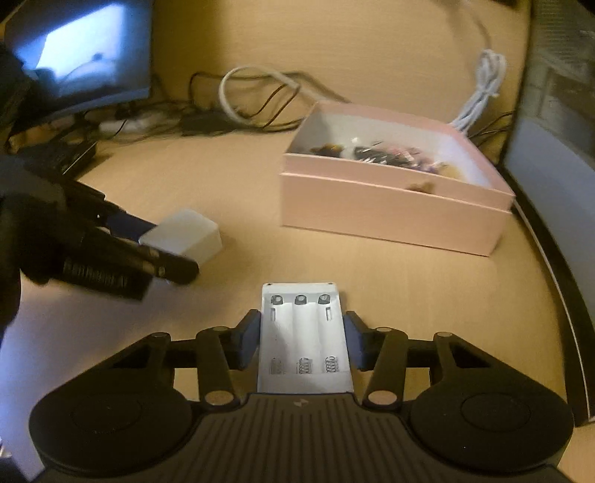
Depth difference? point (205, 104) vs. point (136, 226). Report lengths in centimetres. 28.0 centimetres
Could you check if point (404, 59) is closer to the camera than 20 centimetres? No
How do point (169, 228) and point (225, 159) compare, which is closer to the camera? Point (169, 228)
What's the distance to point (77, 197) from the camera position? Report lengths in centimetres. 15.3 centimetres
distance from camera to point (380, 292)? Report lengths in centimetres. 19.6 centimetres
How much is the distance from point (205, 104) to point (169, 228)? Report lengths in centimetres. 39.6 centimetres
How far apart are point (225, 159) and point (404, 59) in real space, point to point? Report lengths in centimetres. 31.6 centimetres
